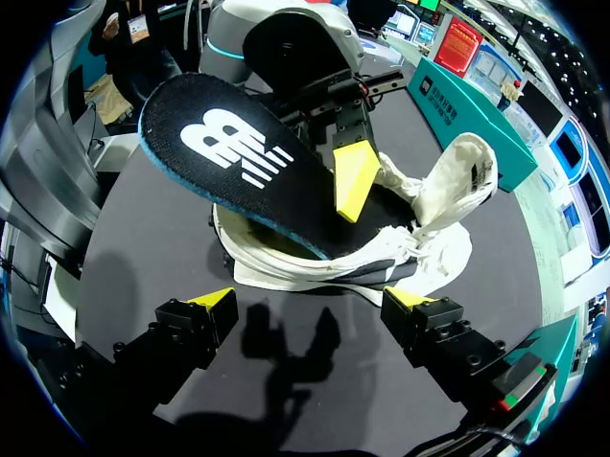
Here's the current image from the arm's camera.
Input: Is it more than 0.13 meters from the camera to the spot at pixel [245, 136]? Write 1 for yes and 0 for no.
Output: 0
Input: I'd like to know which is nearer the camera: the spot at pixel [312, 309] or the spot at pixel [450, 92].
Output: Looks like the spot at pixel [312, 309].
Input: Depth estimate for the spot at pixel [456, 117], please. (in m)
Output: Depth: 0.293 meters.
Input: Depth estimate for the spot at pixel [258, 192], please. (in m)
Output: Its depth is about 0.074 meters.
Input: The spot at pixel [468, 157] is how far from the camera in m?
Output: The depth is 0.105 meters.
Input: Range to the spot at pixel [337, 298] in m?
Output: The camera is 0.202 meters from the spot at pixel [337, 298].
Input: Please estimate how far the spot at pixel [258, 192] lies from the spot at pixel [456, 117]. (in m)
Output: Around 0.457 meters.
